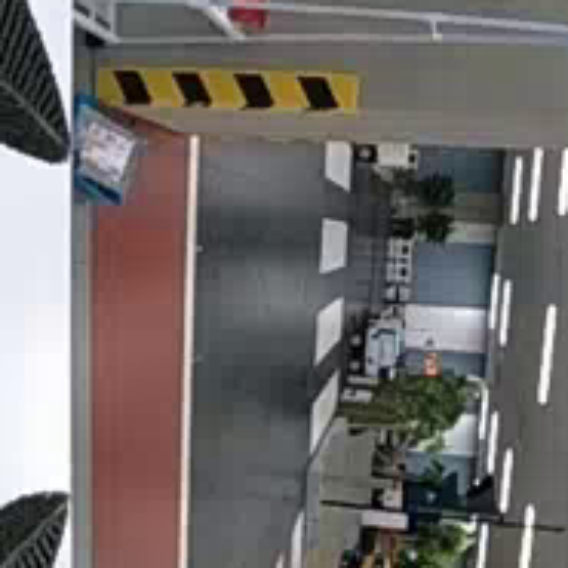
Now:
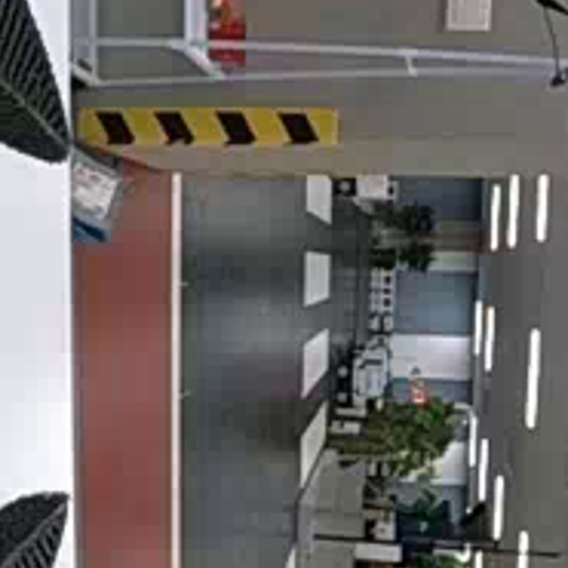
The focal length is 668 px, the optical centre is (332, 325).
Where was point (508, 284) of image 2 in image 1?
[526, 258]
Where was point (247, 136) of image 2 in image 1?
[265, 100]
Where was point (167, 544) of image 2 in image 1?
[176, 505]
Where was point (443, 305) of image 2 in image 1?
[461, 277]
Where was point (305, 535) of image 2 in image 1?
[313, 501]
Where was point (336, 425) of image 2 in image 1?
[347, 393]
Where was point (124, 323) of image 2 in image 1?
[138, 286]
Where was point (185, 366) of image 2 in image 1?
[198, 331]
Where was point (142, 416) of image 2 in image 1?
[154, 378]
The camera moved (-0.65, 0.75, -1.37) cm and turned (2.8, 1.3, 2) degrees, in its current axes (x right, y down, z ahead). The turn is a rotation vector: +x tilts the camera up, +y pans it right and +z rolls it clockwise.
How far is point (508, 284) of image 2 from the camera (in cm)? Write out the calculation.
In image 1: (526, 258)
Lens distortion: small
Corrected for the turn = (526, 258) rotated by (-2.8, -1.3, -2) degrees = (507, 285)
Shift in x = 507 − 508 = -1 px, too small to triangulate
Depth ≈ 1069.0 cm
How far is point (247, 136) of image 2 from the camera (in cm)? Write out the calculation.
In image 1: (265, 100)
Lens distortion: small
Corrected for the turn = (265, 100) rotated by (-2.8, -1.3, -2) degrees = (244, 138)
Shift in x = 244 − 247 = -3 px, too small to triangulate
Depth ≈ 198.8 cm
